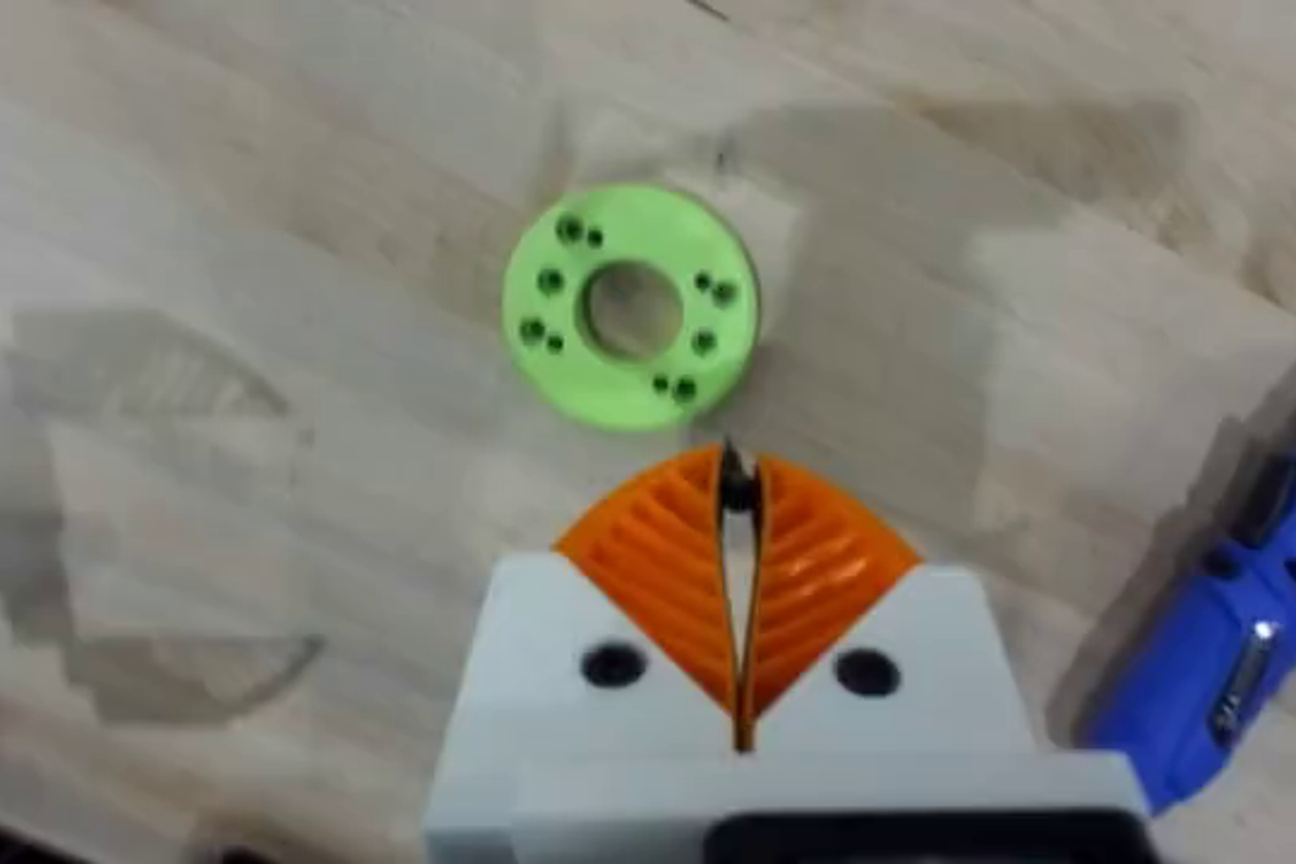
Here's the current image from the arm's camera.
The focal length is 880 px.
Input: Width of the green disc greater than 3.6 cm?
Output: Yes.
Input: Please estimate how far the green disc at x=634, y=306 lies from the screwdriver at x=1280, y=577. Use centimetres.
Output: 25.0 cm.
